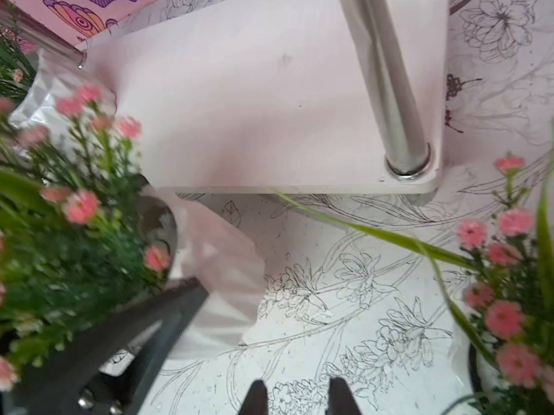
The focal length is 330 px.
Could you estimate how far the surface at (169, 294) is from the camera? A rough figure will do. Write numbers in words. Sixteen centimetres
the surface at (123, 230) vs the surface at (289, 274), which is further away The surface at (289, 274)
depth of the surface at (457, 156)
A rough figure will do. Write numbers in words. Twenty-six centimetres
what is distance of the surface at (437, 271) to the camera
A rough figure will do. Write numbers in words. Twenty-four centimetres
